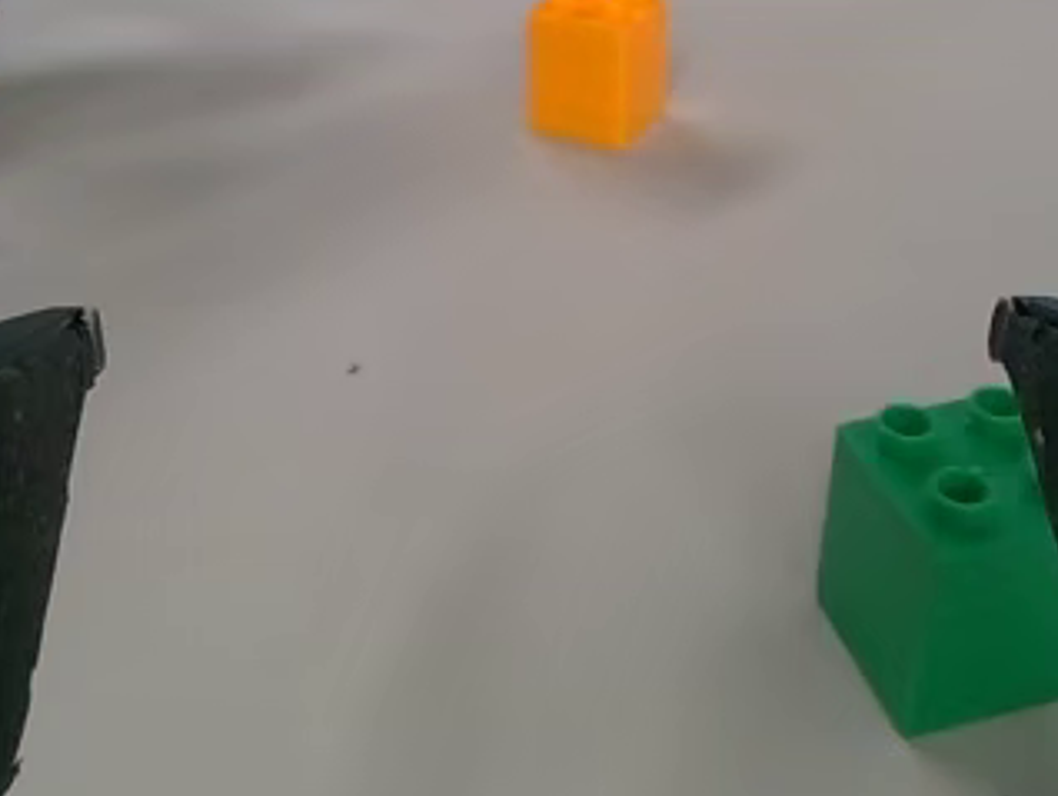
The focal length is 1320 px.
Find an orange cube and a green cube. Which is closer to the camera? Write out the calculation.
Orange cube: at (597, 34), depth ≈ 35.5 cm
Green cube: at (946, 597), depth ≈ 18.0 cm
Comparison: 18.0 < 35.5
Closer to the camera: green cube
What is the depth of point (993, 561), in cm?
17.8
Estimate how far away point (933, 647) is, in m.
0.185
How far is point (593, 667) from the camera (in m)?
0.211
